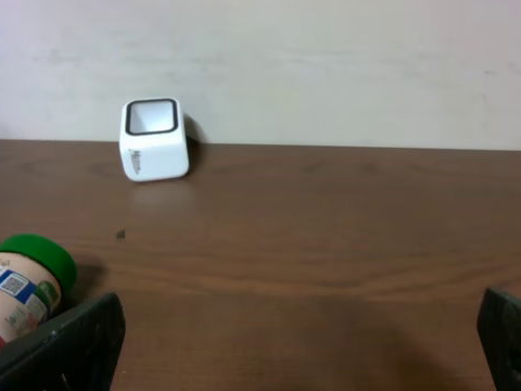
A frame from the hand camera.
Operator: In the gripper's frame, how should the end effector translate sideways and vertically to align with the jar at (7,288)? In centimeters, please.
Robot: 20.3 left, 9.0 down
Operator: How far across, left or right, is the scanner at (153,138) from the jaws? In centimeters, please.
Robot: 19.6 left
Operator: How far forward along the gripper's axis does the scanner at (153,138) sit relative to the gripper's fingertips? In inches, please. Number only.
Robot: 15.4
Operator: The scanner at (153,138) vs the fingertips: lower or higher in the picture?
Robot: higher
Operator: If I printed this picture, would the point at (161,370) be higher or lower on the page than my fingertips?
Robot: lower
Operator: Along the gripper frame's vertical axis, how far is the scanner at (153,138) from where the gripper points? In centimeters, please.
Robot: 5.8 down
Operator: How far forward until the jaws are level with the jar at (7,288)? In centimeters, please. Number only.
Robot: 12.1
